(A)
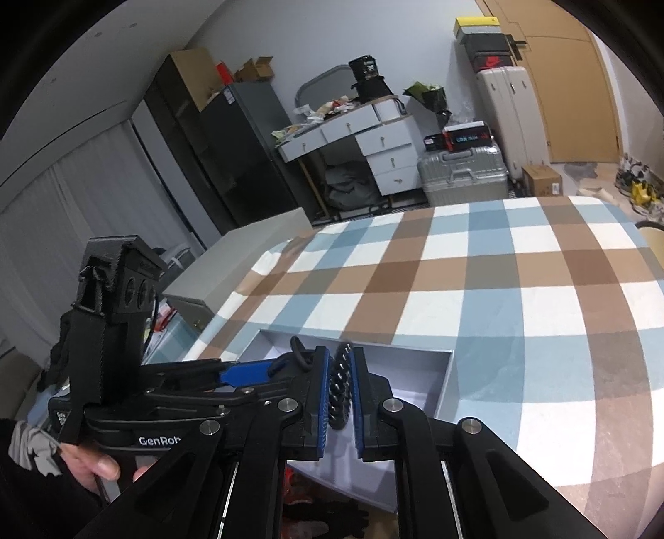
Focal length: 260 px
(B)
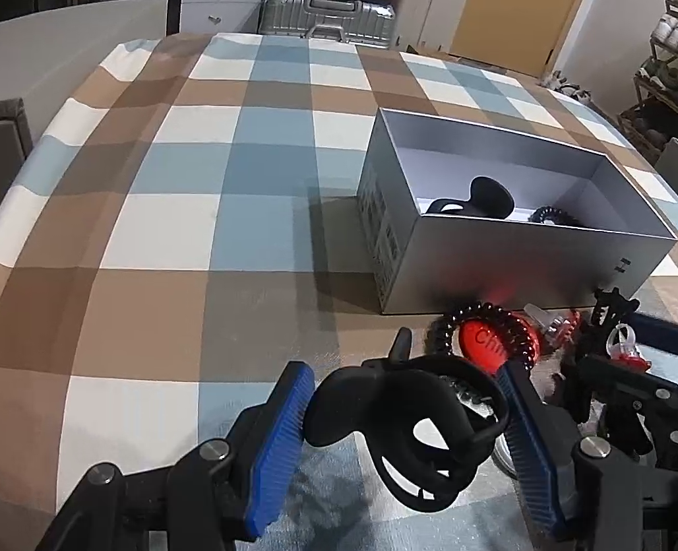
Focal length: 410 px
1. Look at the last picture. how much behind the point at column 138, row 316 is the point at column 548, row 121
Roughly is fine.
about 0.3 m
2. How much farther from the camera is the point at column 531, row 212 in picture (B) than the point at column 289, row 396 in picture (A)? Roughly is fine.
0.2 m
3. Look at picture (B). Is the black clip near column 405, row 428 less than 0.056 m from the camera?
no
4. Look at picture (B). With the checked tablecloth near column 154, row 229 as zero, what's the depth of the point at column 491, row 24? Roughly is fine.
about 1.7 m
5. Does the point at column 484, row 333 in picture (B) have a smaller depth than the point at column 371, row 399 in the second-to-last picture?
no
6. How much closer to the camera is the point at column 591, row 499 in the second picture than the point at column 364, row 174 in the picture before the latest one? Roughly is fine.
1.7 m
